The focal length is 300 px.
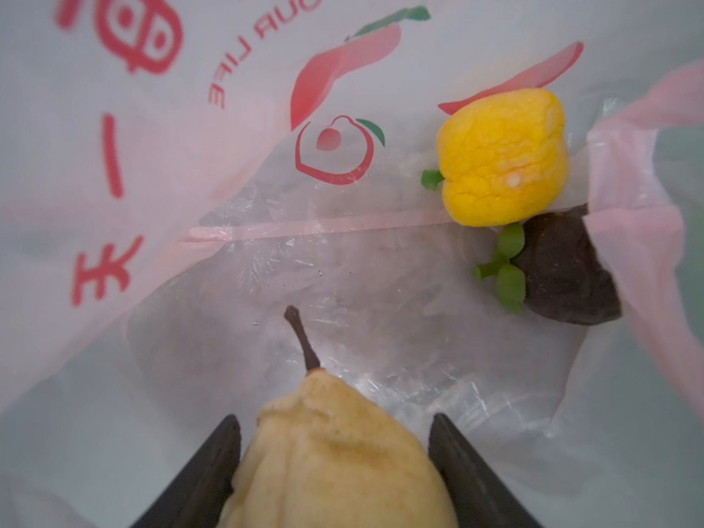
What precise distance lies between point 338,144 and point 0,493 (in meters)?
0.342

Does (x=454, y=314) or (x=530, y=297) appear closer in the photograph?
(x=530, y=297)

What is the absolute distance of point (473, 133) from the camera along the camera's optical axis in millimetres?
146

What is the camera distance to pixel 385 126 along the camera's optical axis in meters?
0.206

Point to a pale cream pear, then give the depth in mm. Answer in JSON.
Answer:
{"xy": [331, 467], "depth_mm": 71}

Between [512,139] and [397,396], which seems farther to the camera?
[397,396]

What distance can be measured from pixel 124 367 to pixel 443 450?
22.5cm

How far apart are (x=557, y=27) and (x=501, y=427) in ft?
0.792

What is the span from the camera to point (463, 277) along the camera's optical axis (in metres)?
0.190

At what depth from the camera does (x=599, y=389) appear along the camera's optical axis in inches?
6.99

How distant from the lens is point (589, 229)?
0.342ft

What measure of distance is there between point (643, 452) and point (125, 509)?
320 mm

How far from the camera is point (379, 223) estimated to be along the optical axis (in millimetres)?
199

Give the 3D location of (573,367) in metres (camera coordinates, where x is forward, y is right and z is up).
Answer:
(0.180, 0.127, -0.056)

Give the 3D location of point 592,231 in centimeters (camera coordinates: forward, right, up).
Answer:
(10.4, 8.0, 1.0)

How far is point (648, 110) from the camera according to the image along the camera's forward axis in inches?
3.81

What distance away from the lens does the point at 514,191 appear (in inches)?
5.71
